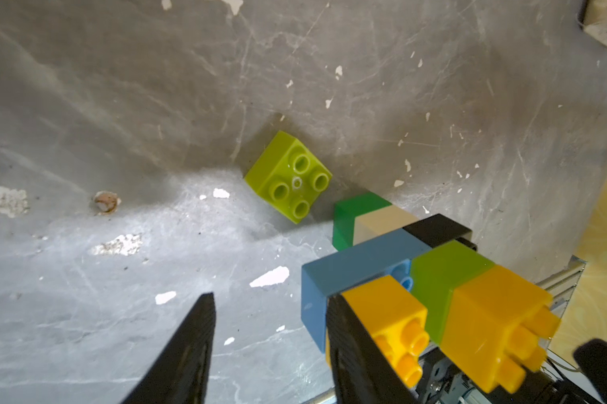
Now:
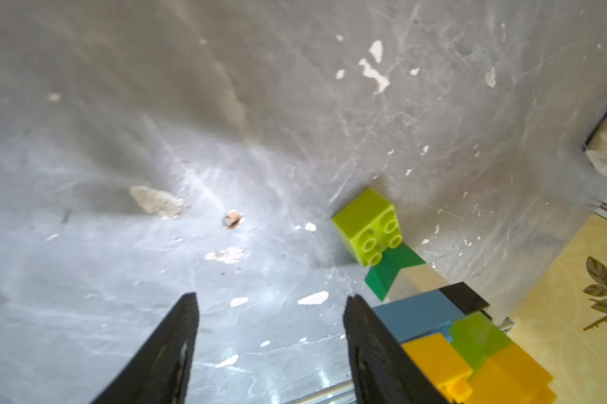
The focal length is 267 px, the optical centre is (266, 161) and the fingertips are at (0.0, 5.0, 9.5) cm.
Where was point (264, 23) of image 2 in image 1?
out of view
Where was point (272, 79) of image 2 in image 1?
[72, 28]
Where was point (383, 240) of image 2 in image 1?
[302, 184]
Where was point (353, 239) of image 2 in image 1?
[259, 190]
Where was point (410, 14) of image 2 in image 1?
out of view
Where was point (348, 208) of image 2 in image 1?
[258, 161]
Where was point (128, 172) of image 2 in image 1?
out of view
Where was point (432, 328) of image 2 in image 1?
[381, 271]
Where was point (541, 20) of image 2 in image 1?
out of view
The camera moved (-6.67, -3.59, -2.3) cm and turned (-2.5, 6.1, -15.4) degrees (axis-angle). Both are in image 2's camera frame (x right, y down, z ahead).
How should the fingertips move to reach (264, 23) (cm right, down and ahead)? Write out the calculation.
In image 1: out of view, so can't triangulate
Estimated depth ≈ 9.9 cm
Right of the camera ≈ -0.1 cm
Down from the camera ≈ -4.8 cm
From the fingertips = (right, down, depth) − fingertips = (-0.1, -4.8, 9.9) − (0.0, 5.0, 9.5) = (-0.1, -9.8, 0.4) cm
Is that point where the fingertips would close? no
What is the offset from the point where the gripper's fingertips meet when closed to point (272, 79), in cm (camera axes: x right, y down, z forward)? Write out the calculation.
In image 1: (72, 28)
Lens distortion: small
With the camera's turn undone = (72, 28) rotated by (2.5, -6.1, 15.4) degrees = (69, -55)
Disparity in x = 69 − 272 = -203 px
Pixels from centre = 69 − 266 = -197 px
Depth = (focal length × move right − pixels from centre × move ahead) ÷ disparity = (267 × (-6.67) − (-197) × (-2.3)) ÷ (-203) = (-1780.89 − 453.1) ÷ (-203) = -2233.99 ÷ (-203) = 11.0 cm
Right of the camera ≈ 0.2 cm
Down from the camera ≈ -3.2 cm
From the fingertips = (right, down, depth) − fingertips = (0.2, -3.2, 11.0) − (0.0, 5.0, 9.5) = (0.2, -8.2, 1.5) cm
Is that point where the fingertips would close? no
